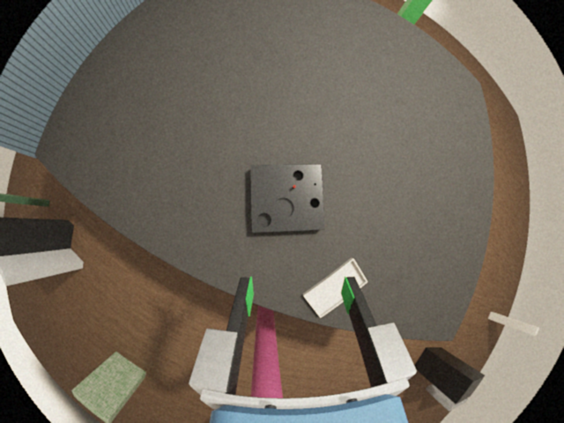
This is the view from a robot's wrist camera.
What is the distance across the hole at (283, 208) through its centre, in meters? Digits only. 0.033
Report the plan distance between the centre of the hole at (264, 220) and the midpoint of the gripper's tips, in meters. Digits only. 0.059
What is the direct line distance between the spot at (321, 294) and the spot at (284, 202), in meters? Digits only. 0.180
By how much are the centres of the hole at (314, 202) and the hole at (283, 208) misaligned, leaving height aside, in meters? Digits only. 0.052
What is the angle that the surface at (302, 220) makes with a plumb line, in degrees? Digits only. 90
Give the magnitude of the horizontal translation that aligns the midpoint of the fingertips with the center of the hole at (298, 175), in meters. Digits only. 0.129
